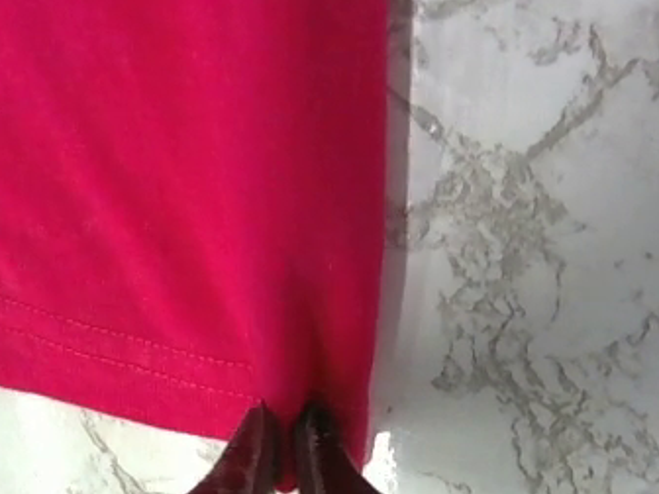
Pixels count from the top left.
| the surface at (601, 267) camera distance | 11.6 centimeters |
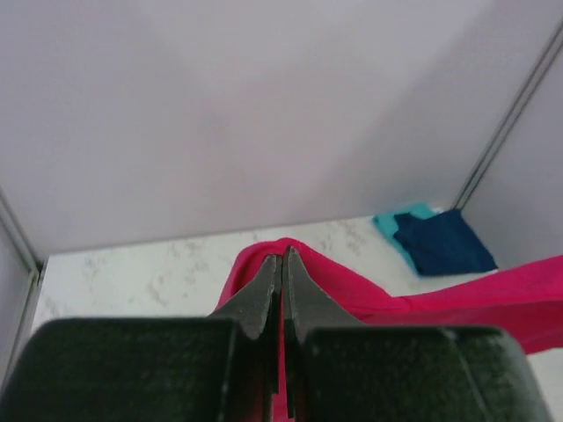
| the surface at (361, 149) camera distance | 85.7 centimeters |
